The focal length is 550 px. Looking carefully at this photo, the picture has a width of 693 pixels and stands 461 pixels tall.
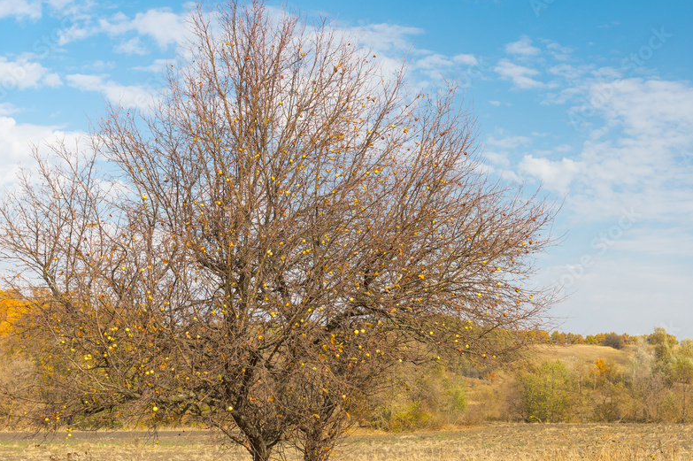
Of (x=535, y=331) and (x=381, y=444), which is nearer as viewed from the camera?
(x=535, y=331)

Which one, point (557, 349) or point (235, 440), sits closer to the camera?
point (235, 440)

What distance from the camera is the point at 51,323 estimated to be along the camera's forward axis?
6201mm

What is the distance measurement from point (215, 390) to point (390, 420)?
101 ft

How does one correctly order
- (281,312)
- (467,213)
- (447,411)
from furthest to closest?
1. (447,411)
2. (467,213)
3. (281,312)

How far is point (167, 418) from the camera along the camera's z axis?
6779mm

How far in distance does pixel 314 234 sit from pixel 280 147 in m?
1.18

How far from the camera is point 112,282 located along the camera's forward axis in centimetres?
604

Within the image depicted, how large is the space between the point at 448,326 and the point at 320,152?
9.27 feet

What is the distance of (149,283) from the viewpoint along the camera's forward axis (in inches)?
233

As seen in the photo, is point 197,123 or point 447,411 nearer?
point 197,123

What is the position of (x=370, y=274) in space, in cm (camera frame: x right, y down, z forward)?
(28, 52, 644)

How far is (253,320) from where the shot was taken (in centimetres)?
611

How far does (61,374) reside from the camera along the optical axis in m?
6.43

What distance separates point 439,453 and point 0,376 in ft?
61.5

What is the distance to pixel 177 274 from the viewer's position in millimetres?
5914

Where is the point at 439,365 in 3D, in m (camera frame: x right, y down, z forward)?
(1.35, 1.97, 7.92)

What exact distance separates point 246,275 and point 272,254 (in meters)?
0.36

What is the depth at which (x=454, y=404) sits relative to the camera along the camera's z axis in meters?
38.0

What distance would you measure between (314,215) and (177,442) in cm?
2508

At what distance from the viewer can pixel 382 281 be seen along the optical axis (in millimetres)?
6553

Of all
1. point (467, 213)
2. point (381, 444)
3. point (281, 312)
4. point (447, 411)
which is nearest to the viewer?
point (281, 312)

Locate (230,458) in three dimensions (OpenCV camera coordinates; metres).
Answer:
(-4.23, 8.36, 20.24)
